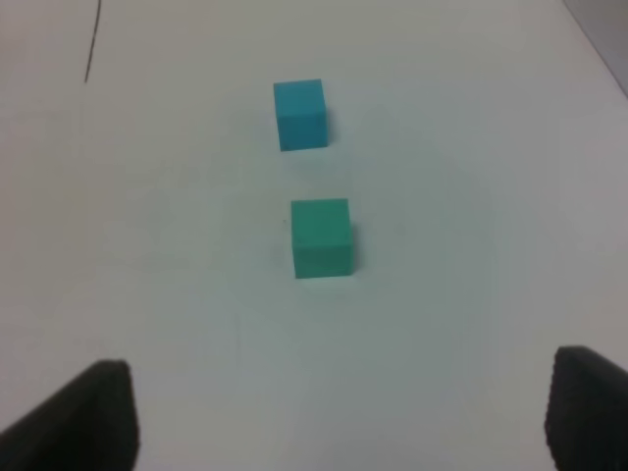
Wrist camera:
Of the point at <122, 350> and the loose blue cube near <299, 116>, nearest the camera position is the point at <122, 350>.
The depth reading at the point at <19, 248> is 18 in.
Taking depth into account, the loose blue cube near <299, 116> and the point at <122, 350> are 9 in apart.
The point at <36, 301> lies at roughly 16 in from the camera.
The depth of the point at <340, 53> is 23 in.
